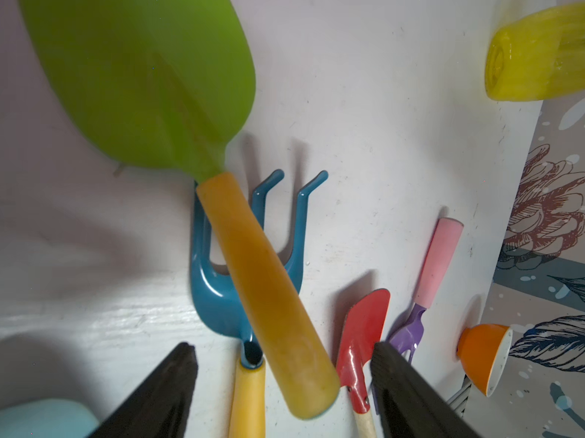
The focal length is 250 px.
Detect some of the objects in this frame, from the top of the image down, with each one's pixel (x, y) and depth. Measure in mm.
- purple fork with pink handle: [446, 237], 288 mm
- light blue plastic object: [217, 302], 137 mm
- red garden trowel: [363, 327], 225 mm
- orange cup: [483, 350], 414 mm

